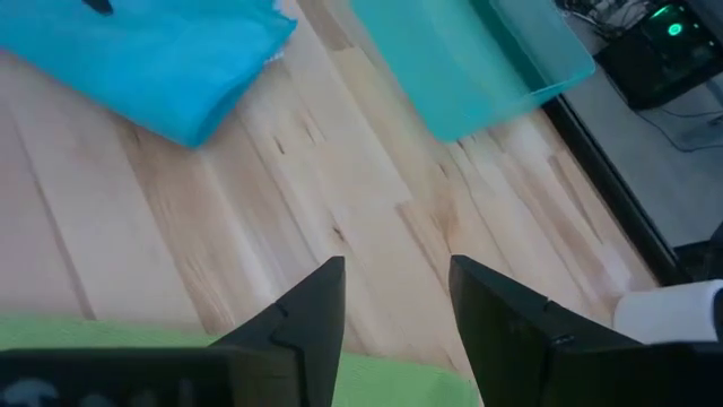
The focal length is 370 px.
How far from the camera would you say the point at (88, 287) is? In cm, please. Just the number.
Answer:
19.3
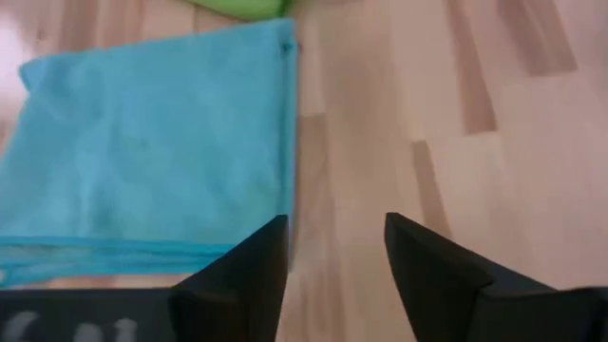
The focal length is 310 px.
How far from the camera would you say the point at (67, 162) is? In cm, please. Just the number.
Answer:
21.1
